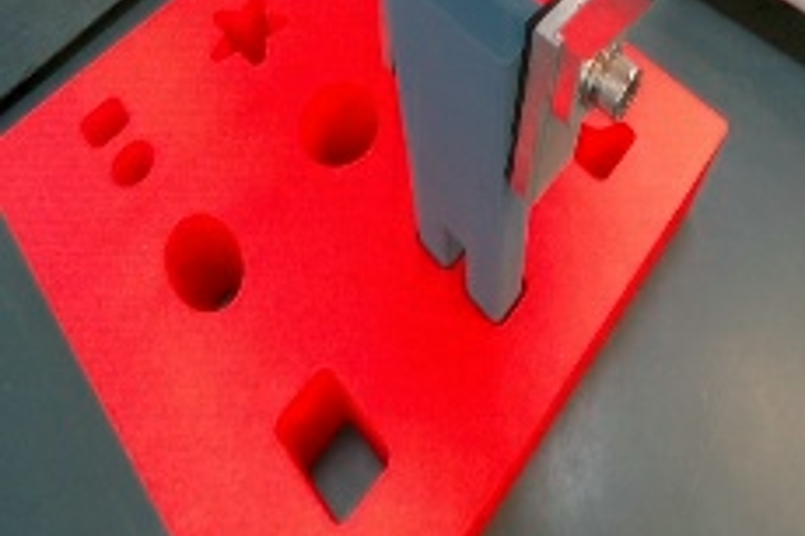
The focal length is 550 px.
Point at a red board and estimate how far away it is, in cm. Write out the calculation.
Location: (215, 222)
Opposite edges: (49, 101), (546, 422)
Size in pixels = √((546 - 49)² + (422 - 101)²) = 592 px
True size ≈ 23.6 cm
Depth = focal length · true size / size in pixels = 550 · 23.6 / 592 = 21.9 cm
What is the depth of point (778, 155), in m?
0.28
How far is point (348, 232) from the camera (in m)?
0.21
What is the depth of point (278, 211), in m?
0.22
